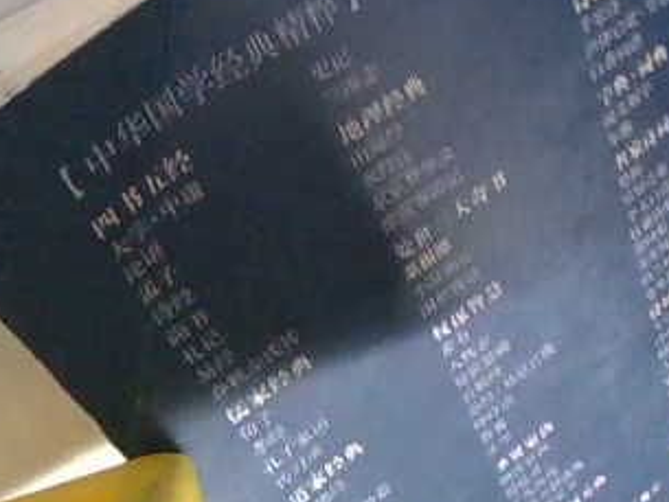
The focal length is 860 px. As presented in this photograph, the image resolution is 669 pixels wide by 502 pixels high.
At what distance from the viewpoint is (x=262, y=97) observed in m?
0.082

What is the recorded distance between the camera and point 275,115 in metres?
0.083

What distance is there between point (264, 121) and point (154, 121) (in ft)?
0.035

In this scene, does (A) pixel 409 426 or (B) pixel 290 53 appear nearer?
(B) pixel 290 53

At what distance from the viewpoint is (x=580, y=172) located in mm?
107

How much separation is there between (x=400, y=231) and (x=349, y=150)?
0.041 ft

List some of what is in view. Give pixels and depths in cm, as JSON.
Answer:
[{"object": "cover", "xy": [446, 200], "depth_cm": 9.8}]

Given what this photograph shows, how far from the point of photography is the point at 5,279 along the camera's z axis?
78 millimetres

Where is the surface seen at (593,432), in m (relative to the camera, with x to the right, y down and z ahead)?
(0.040, 0.028, 0.133)

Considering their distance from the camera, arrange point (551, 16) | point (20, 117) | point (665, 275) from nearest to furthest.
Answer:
point (20, 117) < point (551, 16) < point (665, 275)

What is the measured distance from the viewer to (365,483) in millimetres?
112

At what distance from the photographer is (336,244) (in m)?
0.093

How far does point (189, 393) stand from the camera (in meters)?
0.092

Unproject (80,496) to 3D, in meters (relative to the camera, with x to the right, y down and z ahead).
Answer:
(-0.023, 0.023, 0.085)

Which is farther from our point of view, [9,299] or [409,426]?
[409,426]

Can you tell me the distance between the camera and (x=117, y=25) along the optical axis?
0.240ft

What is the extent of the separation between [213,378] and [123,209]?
2.2 centimetres

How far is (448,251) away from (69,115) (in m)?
0.046
